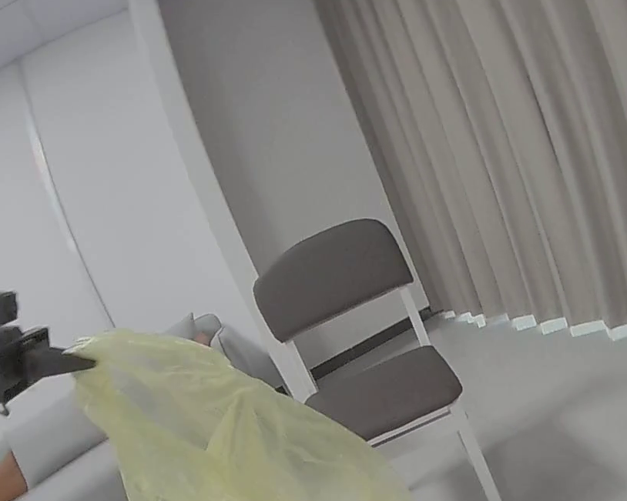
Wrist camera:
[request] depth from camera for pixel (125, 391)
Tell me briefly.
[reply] Its depth is about 36 centimetres.
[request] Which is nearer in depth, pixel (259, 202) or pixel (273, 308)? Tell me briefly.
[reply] It looks like pixel (273, 308) is nearer.
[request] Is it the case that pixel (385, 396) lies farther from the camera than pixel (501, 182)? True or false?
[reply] False.
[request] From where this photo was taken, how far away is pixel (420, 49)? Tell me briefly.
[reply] Somewhere near 207 centimetres.
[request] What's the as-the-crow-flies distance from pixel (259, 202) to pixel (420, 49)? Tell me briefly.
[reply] Straight line: 141 centimetres.
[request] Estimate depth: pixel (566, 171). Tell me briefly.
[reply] 140 centimetres.
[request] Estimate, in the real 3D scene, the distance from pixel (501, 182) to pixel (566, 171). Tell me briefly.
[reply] About 41 centimetres, straight-line.
